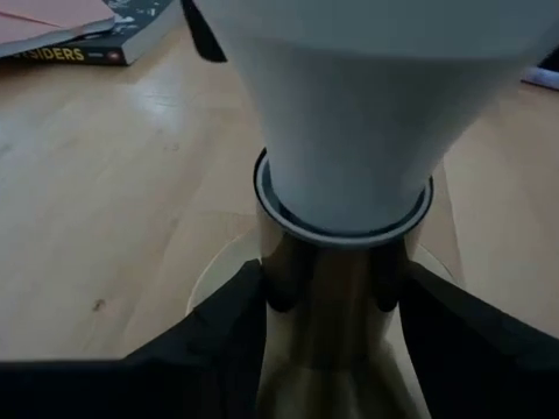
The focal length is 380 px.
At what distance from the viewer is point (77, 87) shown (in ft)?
0.945

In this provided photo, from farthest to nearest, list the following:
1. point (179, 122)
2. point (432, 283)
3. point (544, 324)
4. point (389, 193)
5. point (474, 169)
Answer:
point (179, 122)
point (474, 169)
point (544, 324)
point (432, 283)
point (389, 193)

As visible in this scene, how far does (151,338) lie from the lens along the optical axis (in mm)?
139

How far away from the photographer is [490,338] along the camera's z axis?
0.202 feet

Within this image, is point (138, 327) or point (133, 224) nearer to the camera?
point (138, 327)

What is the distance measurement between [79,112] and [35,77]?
0.271 feet

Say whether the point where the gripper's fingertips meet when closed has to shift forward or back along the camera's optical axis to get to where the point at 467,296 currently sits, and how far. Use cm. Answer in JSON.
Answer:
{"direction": "back", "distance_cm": 2.9}

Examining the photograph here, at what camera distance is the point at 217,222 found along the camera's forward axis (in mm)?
178

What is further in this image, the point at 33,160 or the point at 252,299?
the point at 33,160

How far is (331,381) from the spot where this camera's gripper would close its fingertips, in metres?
0.032

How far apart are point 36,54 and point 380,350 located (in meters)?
0.352

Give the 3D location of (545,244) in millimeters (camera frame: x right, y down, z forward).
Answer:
(121, 16, 164)

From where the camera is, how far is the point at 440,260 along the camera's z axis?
0.526 ft

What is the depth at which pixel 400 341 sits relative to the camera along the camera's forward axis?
118mm

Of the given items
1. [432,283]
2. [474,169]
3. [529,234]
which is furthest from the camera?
[474,169]

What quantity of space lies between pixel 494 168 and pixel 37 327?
0.228 metres

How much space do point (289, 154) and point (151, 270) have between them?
117mm

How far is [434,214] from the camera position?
0.179 m

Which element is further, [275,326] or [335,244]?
[275,326]

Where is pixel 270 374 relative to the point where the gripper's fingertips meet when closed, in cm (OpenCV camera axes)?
(-1.8, 3.1, 0.7)

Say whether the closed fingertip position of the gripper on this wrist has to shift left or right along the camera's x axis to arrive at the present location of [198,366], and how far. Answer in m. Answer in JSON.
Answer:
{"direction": "left", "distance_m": 0.026}

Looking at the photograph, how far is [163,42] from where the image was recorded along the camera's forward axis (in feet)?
1.143

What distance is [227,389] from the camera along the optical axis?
63 millimetres

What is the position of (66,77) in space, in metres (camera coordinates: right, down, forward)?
(-0.167, -0.104, 0.303)

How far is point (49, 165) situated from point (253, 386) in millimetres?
194

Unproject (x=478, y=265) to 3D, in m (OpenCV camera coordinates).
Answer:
(0.085, 0.024, 0.157)

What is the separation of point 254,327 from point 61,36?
333 mm
